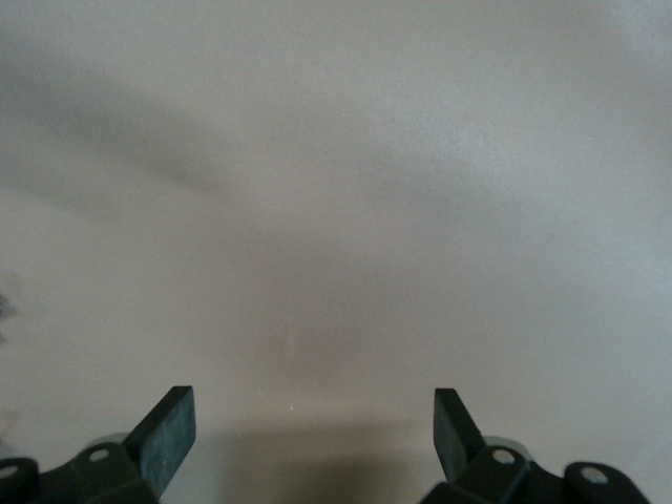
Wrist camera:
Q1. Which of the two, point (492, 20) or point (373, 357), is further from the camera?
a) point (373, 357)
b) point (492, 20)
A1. a)

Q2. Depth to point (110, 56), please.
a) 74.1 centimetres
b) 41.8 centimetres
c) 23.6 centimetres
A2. c)

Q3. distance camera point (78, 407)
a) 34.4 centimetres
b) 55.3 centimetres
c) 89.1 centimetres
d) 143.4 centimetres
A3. a)

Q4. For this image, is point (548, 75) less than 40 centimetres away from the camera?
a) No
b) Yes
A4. b)

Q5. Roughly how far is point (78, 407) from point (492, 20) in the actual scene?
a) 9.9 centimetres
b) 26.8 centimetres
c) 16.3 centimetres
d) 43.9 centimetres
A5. d)

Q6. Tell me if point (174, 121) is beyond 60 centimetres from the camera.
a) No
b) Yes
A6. a)

